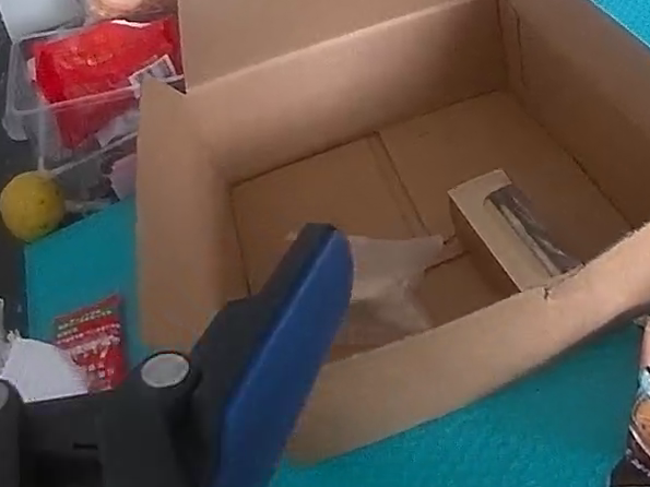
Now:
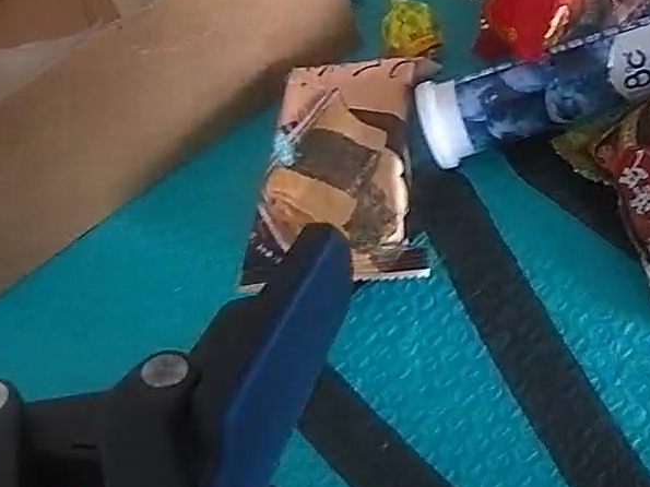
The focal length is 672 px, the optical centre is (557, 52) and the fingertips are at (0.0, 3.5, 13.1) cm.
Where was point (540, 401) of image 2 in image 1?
out of view
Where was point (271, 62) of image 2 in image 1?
[624, 310]
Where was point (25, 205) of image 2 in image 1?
[386, 401]
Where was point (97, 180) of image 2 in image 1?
[455, 386]
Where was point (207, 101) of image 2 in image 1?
[569, 336]
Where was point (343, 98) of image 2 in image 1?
out of view
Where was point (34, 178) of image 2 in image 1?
[405, 384]
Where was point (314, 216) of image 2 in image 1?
out of view
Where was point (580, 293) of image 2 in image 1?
out of view
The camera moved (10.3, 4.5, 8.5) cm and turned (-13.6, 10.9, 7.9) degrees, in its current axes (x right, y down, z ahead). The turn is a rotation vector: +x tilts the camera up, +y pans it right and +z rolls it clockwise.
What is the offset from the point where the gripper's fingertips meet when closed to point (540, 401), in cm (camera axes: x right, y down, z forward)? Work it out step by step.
Match in image 1: out of view, so can't triangulate
Depth ≈ 19.1 cm
Right of the camera ≈ -0.5 cm
Down from the camera ≈ 11.0 cm
Offset = (right, down, depth) - fingertips = (-0.5, 11.0, 19.1) - (0.0, 3.5, 13.1) = (-0.5, 7.5, 6.0) cm
If I closed now, would that point be between the fingertips? no
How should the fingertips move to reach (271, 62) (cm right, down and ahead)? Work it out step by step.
Match in image 1: (624, 310)
Lens distortion: too large to triangulate
Depth ≈ 26.4 cm
Right of the camera ≈ -12.0 cm
Down from the camera ≈ 0.4 cm
Offset = (right, down, depth) - fingertips = (-12.0, 0.4, 26.4) - (0.0, 3.5, 13.1) = (-12.0, -3.1, 13.3) cm
If I closed now, would that point be between the fingertips? no
